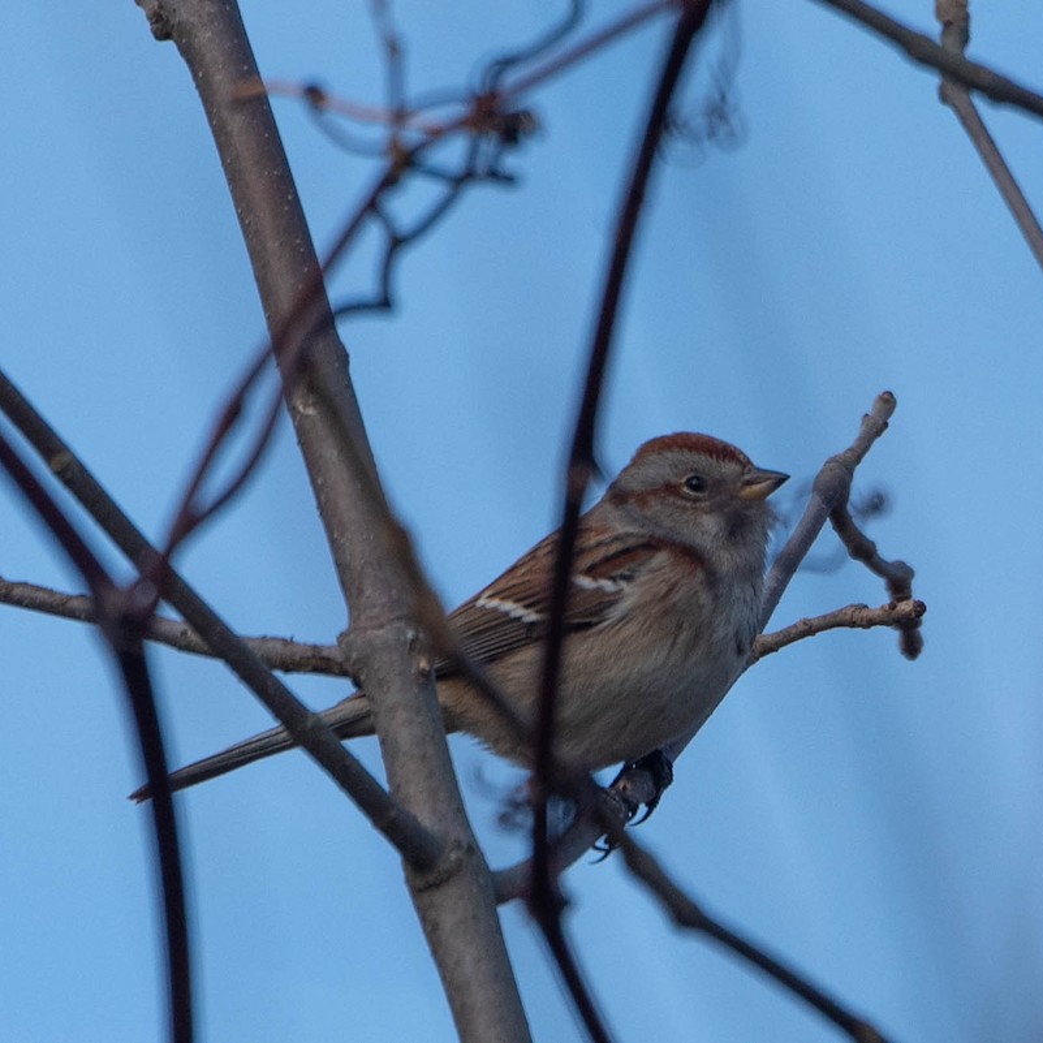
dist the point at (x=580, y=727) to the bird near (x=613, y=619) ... 2.8 cm
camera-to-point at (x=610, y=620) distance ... 54.6 cm
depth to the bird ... 54.6 cm
